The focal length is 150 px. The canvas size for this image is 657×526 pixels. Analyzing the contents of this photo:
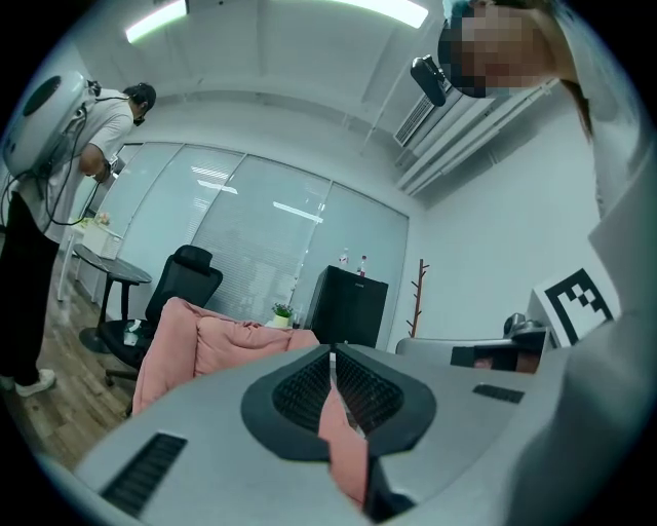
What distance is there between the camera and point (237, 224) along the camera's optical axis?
132.5 centimetres

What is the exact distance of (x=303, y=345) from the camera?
0.639 metres

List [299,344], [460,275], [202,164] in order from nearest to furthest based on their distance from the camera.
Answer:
[299,344], [460,275], [202,164]

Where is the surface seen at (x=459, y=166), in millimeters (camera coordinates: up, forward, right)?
(1279, 1443, 1642)

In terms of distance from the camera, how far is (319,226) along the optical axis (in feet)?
4.977

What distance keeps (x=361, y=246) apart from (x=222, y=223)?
1417mm

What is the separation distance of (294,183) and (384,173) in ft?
4.084

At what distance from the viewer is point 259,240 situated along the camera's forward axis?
134.6 centimetres

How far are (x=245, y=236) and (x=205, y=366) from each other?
1.195 meters

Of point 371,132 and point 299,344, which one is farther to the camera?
point 371,132

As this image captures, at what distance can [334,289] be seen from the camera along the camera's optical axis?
2.885 ft

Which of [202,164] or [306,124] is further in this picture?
[306,124]

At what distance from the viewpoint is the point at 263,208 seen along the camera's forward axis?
4.641ft

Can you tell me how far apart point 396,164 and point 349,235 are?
1.502 metres

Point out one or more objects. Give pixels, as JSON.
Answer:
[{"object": "chair", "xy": [185, 285]}]

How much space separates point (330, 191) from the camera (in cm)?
163.3

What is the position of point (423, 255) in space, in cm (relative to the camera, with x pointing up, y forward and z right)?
(13.7, 173.1, 112.6)

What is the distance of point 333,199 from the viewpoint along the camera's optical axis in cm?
161.9
